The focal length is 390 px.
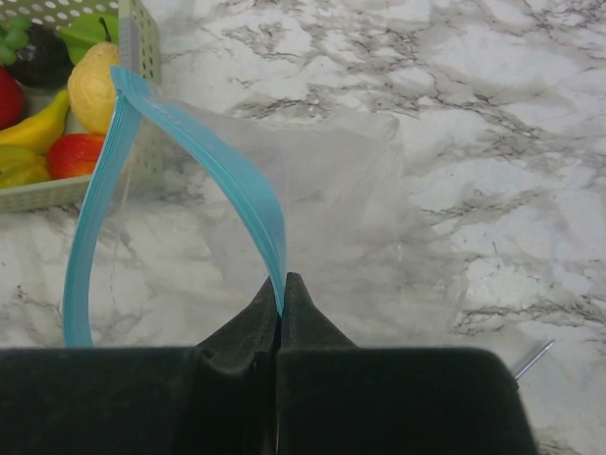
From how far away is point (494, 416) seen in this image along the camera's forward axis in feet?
0.098

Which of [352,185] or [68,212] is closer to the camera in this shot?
[352,185]

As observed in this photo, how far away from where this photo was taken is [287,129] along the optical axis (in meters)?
0.390

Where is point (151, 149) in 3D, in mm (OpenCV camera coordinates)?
(-152, -78, 386)

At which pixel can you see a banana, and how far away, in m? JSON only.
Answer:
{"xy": [25, 131], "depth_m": 0.391}

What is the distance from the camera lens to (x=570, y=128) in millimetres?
351

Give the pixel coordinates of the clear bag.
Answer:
(378, 220)

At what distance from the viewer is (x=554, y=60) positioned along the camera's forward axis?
0.362m

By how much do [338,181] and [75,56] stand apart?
30.5cm

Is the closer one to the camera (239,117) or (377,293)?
(377,293)

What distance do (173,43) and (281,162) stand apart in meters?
0.188

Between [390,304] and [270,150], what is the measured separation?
18.9cm

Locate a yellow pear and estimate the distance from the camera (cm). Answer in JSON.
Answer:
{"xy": [90, 85], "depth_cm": 34.5}

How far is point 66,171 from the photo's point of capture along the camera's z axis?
1.200 ft

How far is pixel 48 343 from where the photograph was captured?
0.393m

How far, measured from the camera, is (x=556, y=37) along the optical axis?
36.5 cm

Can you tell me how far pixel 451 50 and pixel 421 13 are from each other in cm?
5.1

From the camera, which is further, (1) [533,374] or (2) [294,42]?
(2) [294,42]

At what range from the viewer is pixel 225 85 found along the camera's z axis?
408 mm

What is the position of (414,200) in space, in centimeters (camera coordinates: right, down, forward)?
(10.5, -2.5, 36.2)
